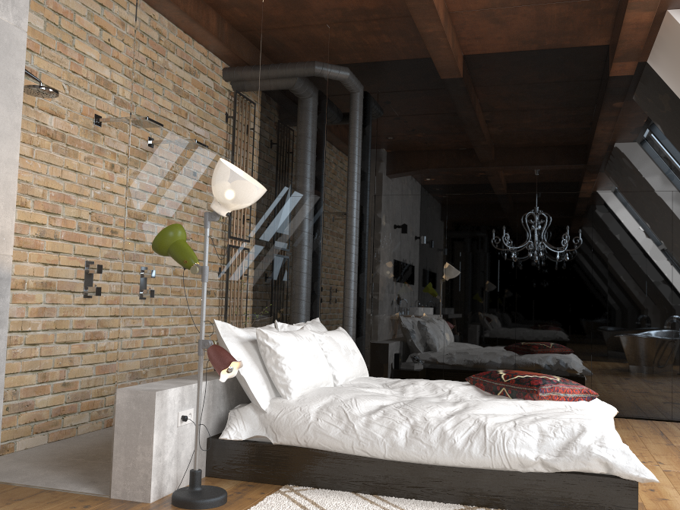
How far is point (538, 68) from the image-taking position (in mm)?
6314

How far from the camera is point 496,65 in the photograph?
6.43 m

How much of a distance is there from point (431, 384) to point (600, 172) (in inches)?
116

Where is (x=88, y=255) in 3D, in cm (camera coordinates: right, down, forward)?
(-168, 1, 454)

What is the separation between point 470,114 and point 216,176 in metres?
3.97

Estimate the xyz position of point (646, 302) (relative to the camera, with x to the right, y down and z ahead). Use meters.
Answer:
(2.69, 0.42, 5.88)

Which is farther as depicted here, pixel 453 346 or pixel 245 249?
pixel 453 346

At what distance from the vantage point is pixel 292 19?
5.17 meters

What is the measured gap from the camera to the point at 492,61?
21.2 feet

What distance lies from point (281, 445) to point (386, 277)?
3.37m

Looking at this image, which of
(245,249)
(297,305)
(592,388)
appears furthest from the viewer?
(592,388)

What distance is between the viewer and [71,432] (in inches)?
173

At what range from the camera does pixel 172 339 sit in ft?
11.7

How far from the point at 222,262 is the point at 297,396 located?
1009mm

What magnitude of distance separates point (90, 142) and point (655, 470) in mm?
4117

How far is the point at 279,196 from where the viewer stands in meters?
4.96

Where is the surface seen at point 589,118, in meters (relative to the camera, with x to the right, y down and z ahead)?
(2.29, -1.25, 6.14)

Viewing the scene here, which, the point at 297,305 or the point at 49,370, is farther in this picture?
the point at 297,305

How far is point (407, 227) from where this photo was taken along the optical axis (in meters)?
6.57

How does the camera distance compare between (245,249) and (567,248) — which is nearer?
(245,249)

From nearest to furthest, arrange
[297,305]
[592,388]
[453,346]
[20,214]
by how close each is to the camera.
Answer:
[20,214], [297,305], [592,388], [453,346]

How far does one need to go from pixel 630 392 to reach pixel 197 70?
4.52 metres

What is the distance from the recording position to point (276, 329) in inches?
174
